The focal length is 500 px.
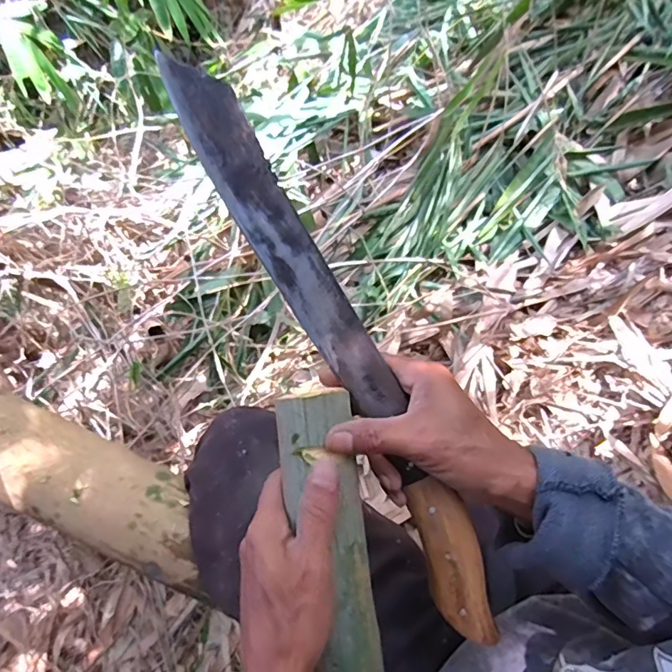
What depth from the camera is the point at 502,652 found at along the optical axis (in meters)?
0.366

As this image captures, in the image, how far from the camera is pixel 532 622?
0.383 meters

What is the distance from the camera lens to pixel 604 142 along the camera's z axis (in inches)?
49.58

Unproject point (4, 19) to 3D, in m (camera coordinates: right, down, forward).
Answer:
(-1.273, -1.215, 1.906)

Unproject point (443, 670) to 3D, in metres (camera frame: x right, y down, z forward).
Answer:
(0.083, 0.258, 0.383)

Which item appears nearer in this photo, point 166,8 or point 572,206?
point 572,206

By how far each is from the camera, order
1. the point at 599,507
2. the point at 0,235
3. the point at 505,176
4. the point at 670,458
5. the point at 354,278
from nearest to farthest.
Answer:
the point at 599,507 → the point at 670,458 → the point at 505,176 → the point at 354,278 → the point at 0,235

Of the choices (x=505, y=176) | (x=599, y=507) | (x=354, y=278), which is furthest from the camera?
(x=354, y=278)

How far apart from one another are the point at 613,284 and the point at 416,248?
19.11 inches

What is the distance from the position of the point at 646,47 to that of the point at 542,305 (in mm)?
680

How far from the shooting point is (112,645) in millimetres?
1517

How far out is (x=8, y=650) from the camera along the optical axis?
180.3 centimetres

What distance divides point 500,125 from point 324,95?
85.5 centimetres

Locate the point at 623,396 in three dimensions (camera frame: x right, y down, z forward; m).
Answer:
(0.542, 0.115, 0.934)

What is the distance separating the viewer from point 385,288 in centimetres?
136.6

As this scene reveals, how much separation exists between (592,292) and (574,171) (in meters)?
0.333

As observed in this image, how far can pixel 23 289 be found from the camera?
1.646 m

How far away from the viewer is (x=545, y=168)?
4.130ft

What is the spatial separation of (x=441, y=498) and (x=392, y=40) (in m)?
2.125

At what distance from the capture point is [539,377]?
1.078 m

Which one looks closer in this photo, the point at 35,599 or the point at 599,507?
the point at 599,507

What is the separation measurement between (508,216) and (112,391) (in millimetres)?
1193

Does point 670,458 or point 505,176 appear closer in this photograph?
point 670,458
